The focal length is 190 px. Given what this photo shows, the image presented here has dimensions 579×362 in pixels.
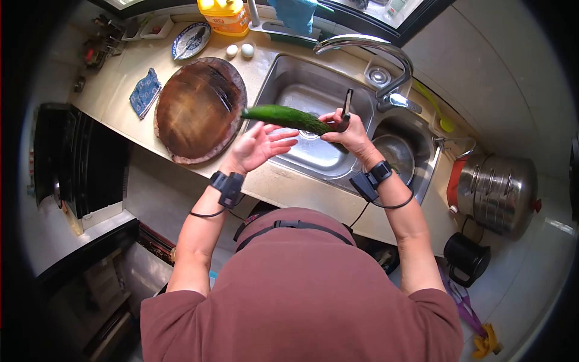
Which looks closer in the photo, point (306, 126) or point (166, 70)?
point (306, 126)

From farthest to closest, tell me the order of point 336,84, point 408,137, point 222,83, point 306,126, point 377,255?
point 377,255
point 408,137
point 336,84
point 222,83
point 306,126

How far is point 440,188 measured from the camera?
2.004ft

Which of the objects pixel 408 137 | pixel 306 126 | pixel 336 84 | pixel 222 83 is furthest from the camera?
pixel 408 137

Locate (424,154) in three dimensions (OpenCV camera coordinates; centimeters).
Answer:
(51.4, -10.5, 64.8)

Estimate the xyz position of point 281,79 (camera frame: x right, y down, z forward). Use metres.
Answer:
(-0.072, -0.363, 0.599)

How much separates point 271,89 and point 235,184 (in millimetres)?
448

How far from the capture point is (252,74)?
53.1 cm

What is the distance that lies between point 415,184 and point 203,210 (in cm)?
75.7

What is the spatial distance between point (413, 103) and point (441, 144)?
0.25 metres

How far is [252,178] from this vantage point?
58.3cm

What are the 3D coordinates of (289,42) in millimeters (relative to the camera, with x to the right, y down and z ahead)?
(-44, -502, 544)

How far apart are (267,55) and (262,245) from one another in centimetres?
58.9

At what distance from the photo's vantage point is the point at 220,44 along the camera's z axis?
0.50 meters

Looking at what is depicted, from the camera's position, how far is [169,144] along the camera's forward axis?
0.52 m

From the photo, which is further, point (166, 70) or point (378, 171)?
point (166, 70)

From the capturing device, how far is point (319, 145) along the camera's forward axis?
77.0 centimetres

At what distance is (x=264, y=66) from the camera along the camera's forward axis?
52.7cm

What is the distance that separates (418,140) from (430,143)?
64 millimetres

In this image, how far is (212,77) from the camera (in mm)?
490

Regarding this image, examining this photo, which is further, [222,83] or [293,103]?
[293,103]

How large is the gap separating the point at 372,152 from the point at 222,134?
427mm

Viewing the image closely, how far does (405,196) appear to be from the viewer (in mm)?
347
